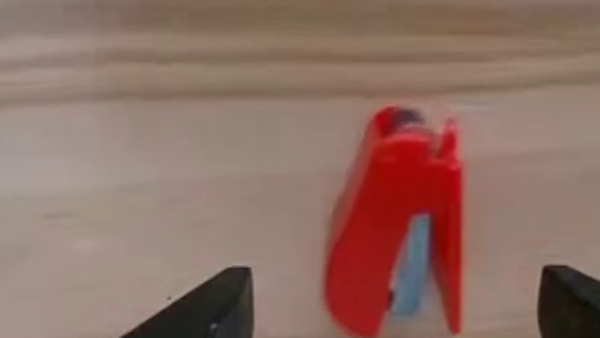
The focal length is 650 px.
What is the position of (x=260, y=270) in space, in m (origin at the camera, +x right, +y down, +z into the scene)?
(-0.008, 0.021, 0.133)

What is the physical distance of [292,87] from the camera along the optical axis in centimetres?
11.9

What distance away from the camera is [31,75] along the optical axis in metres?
0.124

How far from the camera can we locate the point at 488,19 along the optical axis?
11.2cm

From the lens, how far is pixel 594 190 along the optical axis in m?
0.120

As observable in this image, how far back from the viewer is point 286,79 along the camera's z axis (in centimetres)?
11.9

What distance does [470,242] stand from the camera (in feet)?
0.415

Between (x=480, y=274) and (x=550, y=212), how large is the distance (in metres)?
0.019

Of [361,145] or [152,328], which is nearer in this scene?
[152,328]

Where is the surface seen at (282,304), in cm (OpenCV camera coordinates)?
(-0.3, 2.8, 13.6)

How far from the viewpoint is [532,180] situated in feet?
0.397

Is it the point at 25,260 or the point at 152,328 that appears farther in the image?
the point at 25,260

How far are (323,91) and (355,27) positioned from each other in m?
0.013

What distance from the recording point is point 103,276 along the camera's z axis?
0.137 metres

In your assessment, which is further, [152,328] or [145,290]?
[145,290]

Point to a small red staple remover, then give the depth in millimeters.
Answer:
(393, 248), 121 millimeters

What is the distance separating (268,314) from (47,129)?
5.7 cm

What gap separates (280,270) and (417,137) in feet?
0.134
